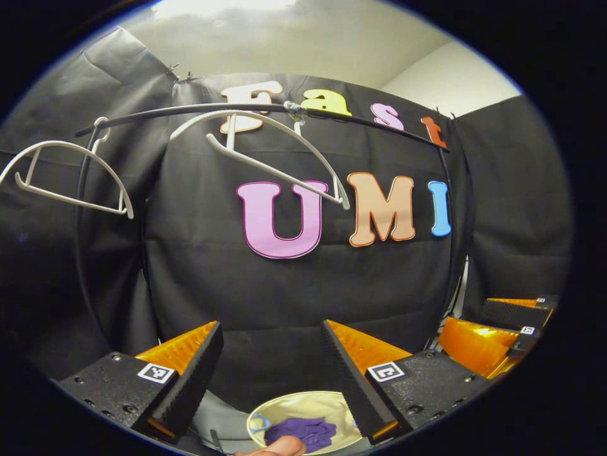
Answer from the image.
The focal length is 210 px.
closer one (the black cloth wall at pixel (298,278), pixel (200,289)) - pixel (200,289)
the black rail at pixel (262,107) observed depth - 0.278m
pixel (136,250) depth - 0.462m
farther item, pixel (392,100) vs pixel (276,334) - pixel (392,100)
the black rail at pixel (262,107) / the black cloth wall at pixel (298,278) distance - 0.559m
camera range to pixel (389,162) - 0.736m
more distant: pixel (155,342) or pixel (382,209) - pixel (382,209)
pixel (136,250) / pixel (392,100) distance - 1.437m
